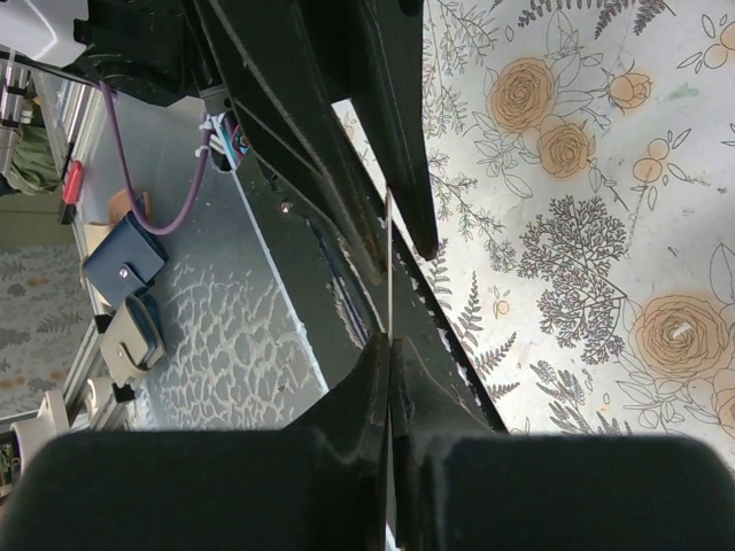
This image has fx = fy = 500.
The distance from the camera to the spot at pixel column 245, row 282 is 46.9 cm.
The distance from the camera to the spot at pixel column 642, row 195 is 22.3 cm.
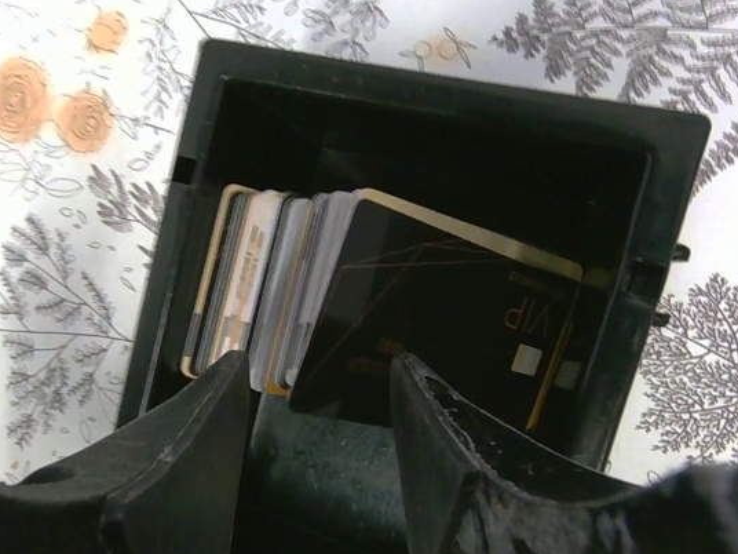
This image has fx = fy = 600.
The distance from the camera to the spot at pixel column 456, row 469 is 7.6 cm.
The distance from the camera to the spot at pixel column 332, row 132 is 18.9 cm.
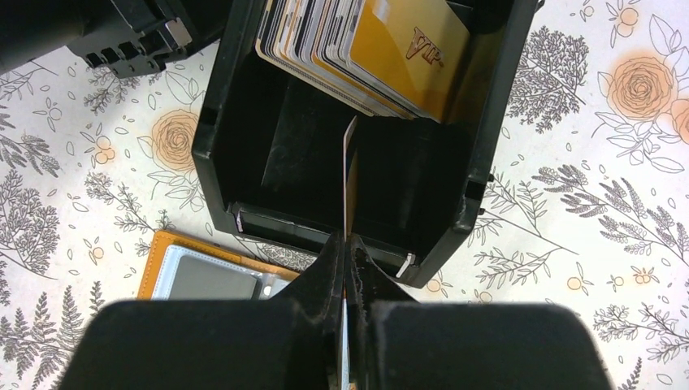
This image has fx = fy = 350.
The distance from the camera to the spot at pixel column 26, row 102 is 22.7 cm.
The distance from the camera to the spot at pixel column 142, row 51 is 13.4 cm.
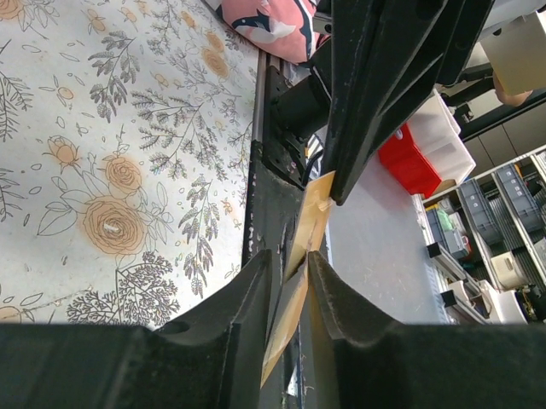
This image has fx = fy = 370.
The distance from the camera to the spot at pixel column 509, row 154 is 416.0 cm.
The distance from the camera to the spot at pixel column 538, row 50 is 88.9 cm.
